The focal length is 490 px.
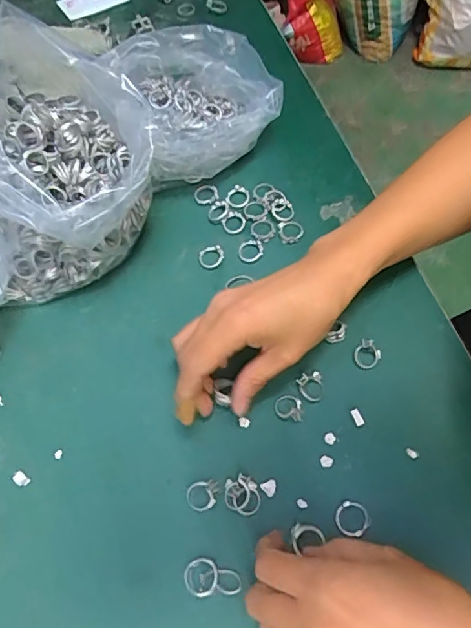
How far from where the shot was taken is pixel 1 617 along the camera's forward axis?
0.996 feet

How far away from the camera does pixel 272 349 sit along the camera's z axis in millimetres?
309

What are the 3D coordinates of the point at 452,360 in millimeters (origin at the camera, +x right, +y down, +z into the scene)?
(156, 33, 347)

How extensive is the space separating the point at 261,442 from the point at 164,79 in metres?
0.323

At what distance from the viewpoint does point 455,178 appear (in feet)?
1.122

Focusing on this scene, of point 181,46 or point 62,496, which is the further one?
point 181,46

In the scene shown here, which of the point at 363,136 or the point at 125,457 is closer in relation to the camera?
the point at 125,457

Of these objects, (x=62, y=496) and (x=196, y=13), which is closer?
(x=62, y=496)

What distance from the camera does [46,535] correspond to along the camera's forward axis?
1.054ft

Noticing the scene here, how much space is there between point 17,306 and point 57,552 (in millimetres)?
187

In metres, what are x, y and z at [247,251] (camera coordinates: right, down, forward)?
(0.011, -0.052, 0.407)

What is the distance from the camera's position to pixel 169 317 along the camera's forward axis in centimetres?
38.7

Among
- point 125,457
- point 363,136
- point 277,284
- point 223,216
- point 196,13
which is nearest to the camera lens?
point 277,284

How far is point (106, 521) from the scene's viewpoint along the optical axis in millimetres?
323

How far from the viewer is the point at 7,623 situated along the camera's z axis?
11.88 inches

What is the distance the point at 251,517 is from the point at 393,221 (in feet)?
0.702

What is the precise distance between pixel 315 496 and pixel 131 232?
0.237m

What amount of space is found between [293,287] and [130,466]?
6.46 inches

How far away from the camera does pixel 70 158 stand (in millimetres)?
360

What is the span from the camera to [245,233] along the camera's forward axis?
416mm

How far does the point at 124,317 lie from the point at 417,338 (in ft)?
0.728

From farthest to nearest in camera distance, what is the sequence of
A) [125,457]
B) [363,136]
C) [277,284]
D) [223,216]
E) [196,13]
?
[363,136], [196,13], [223,216], [125,457], [277,284]

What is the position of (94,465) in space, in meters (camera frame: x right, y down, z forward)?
(-0.095, 0.103, 0.341)
